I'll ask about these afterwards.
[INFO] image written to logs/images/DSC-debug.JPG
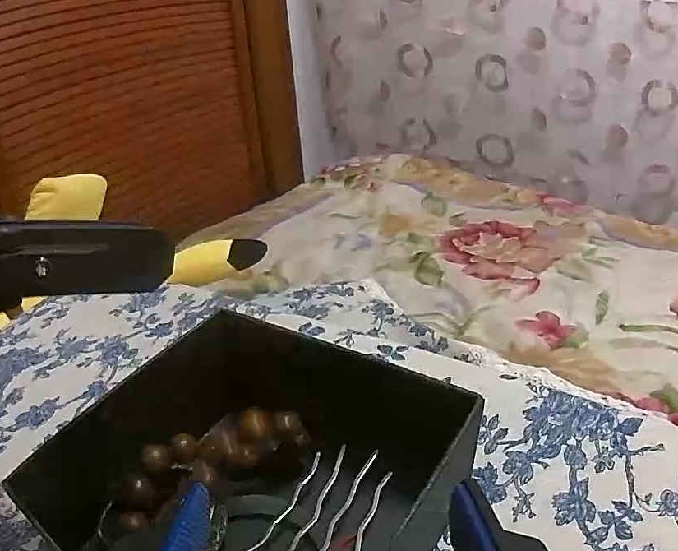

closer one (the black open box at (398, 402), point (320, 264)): The black open box at (398, 402)
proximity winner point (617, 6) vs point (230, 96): Point (230, 96)
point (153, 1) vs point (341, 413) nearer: Point (341, 413)
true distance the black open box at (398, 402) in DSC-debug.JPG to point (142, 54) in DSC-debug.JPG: 1.028 m
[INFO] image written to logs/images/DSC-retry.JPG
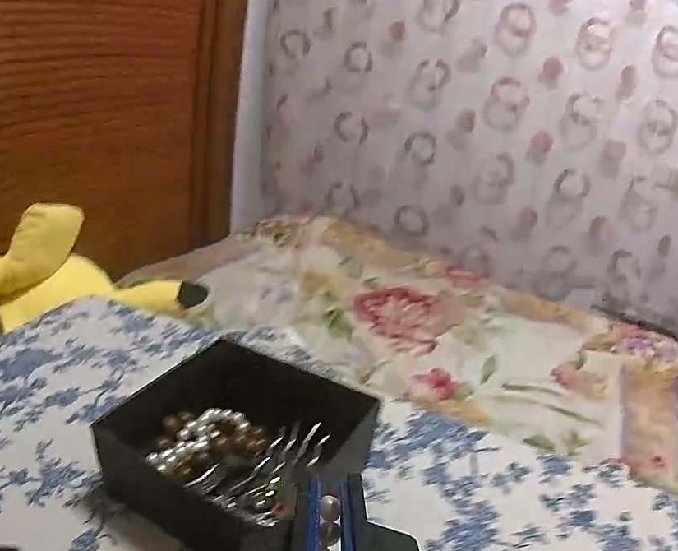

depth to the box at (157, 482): 0.235 m
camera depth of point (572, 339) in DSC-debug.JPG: 0.735 m
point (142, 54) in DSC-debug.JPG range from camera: 0.952 m
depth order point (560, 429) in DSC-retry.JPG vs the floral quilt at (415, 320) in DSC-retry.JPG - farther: The floral quilt at (415, 320) in DSC-retry.JPG
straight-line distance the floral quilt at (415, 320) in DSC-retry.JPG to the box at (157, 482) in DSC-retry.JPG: 0.986 m
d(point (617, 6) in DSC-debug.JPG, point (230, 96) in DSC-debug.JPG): 1.391 m
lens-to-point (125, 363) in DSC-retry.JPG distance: 0.412 m
